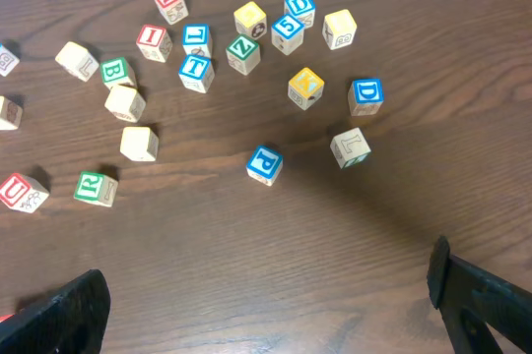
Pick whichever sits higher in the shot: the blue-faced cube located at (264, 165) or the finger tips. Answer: The blue-faced cube located at (264, 165)
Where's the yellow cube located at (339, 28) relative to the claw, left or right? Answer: Right
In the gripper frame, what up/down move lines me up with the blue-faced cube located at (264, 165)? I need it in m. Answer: 0.059 m down
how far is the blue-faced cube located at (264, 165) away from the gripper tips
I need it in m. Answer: ~0.246 m
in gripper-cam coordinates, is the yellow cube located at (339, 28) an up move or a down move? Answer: Up
